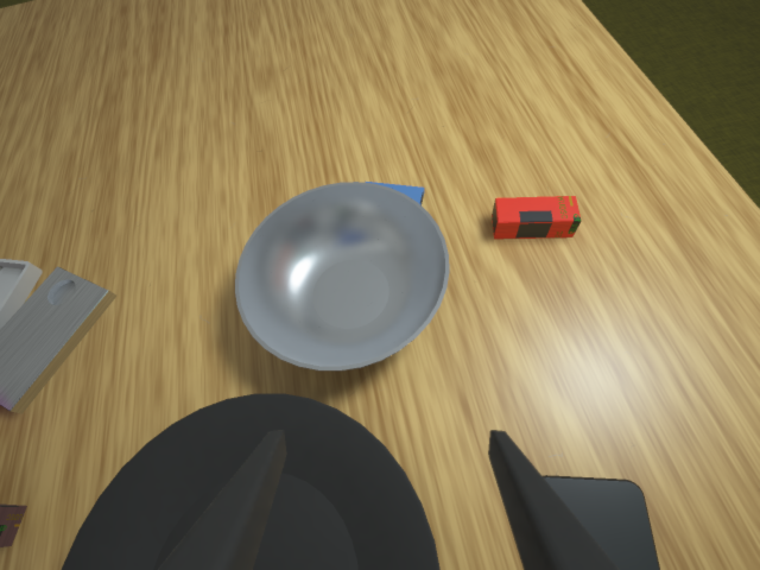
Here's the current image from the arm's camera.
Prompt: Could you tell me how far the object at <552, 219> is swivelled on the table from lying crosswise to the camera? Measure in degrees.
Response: 3°

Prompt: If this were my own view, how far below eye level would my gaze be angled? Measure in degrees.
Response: 61°

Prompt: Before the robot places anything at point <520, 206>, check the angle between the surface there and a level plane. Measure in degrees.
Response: 0°

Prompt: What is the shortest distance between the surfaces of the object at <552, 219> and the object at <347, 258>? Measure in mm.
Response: 62 millimetres

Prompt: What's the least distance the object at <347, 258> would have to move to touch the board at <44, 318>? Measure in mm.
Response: 150 millimetres

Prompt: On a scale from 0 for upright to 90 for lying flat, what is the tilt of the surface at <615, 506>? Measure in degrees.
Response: 90°

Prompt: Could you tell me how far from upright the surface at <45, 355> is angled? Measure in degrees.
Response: 89°

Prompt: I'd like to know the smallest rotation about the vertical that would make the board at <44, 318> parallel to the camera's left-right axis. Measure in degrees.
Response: 65°

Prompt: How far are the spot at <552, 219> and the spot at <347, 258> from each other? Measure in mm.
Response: 184 millimetres

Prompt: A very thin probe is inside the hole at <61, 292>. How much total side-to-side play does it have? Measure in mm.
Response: 27 millimetres

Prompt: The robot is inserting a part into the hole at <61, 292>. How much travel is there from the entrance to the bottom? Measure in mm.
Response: 6 millimetres

